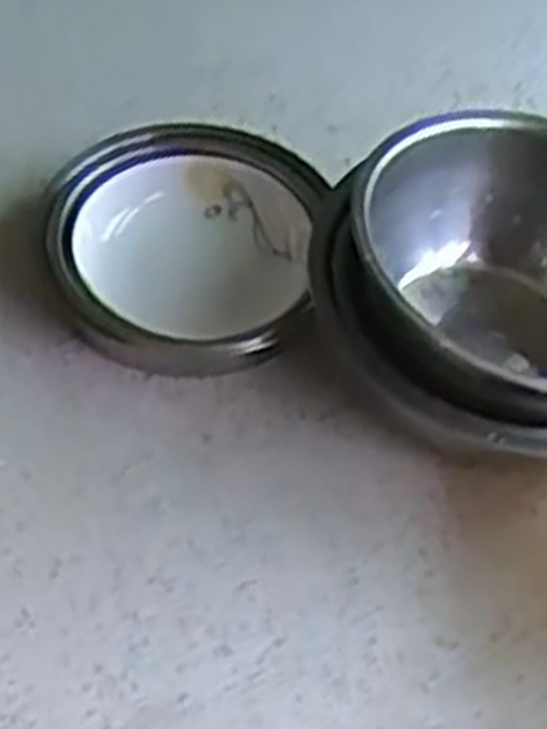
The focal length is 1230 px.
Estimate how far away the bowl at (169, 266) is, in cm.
55.6
